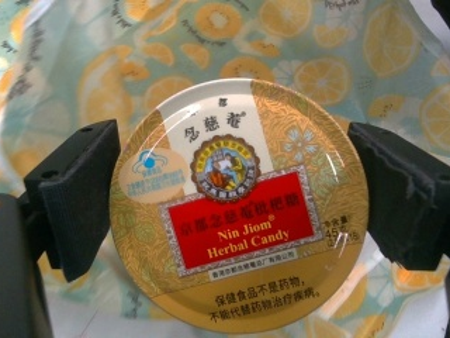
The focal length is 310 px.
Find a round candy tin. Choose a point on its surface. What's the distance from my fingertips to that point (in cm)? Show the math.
Where the fingertips would meet: at (224, 155), depth ≈ 10.8 cm
Round candy tin: at (238, 200), depth ≈ 7.6 cm
Forward = object depth - fingertip depth = 7.6 - 10.8 = -3.2 cm
Right of the fingertips ≈ 0.2 cm
Down from the fingertips ≈ 1.2 cm
Total distance = sqrt(forward^2 + right^2 + down^2) = sqrt((-3.2)^2 + 0.2^2 + 1.2^2) = 3.4 cm
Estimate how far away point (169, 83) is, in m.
0.260
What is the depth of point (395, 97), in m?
0.233
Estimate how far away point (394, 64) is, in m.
0.226
